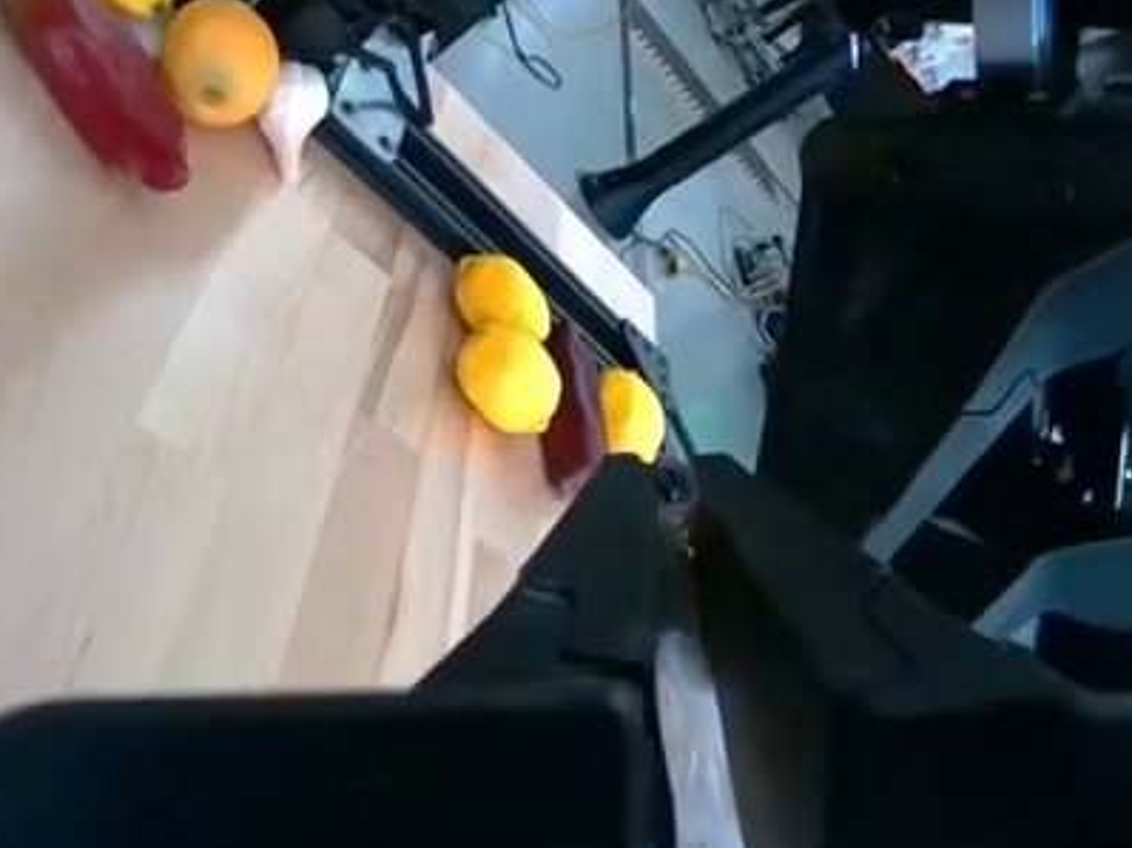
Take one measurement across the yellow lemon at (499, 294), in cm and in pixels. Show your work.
True span ≈ 5.7 cm
Edge pixels: (457, 286), (547, 303)
Span in the image = √((547 - 457)² + (303 - 286)²) = 92 px
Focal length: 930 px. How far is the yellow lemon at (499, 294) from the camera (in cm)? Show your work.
Depth = focal length × true span / span in the image = 930 × 5.7 / 92 = 57.6 cm
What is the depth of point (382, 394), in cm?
49.9
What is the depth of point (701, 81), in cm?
446.8
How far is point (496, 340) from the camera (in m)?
0.550
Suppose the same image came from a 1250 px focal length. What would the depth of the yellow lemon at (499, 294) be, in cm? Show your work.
Depth = focal length × true span / span in the image = 1250 × 5.7 / 92 = 77.4 cm
